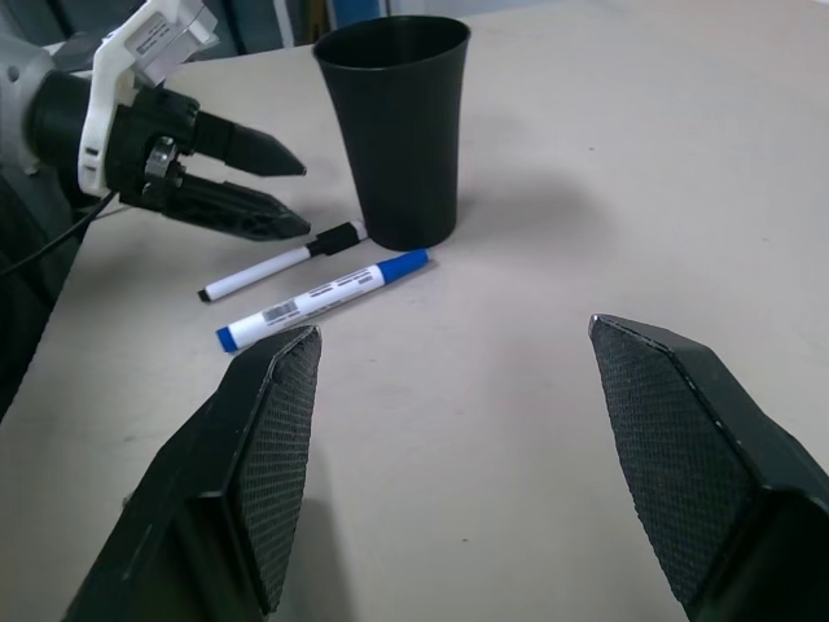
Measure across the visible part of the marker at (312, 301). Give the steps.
True size ≈ 12.4 cm
Edges: (220, 343), (425, 252)
Size in the image = sqrt((425 - 220)^2 + (343 - 252)^2) = 224 px
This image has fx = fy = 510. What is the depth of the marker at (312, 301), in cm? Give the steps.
Depth = focal length * true size / size in the image = 510 * 12.4 / 224 = 28.2 cm
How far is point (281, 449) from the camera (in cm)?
7.5
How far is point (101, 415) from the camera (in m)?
0.25
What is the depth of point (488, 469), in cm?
20.3
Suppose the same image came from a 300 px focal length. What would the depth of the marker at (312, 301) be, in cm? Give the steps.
Depth = focal length * true size / size in the image = 300 * 12.4 / 224 = 16.6 cm
